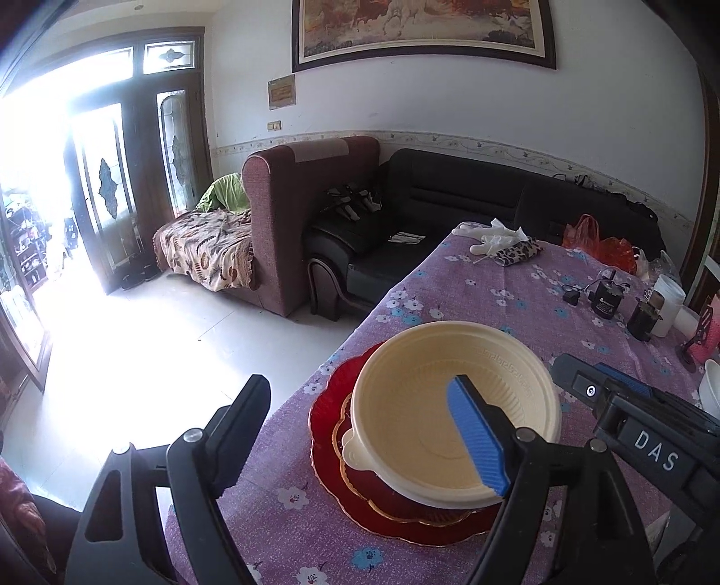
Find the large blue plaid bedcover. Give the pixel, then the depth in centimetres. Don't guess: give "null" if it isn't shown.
null
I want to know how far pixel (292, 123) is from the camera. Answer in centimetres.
roughly 193.9 cm
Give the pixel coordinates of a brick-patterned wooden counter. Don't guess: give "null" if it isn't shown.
null
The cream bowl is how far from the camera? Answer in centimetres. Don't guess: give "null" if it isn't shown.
roughly 18.9 cm
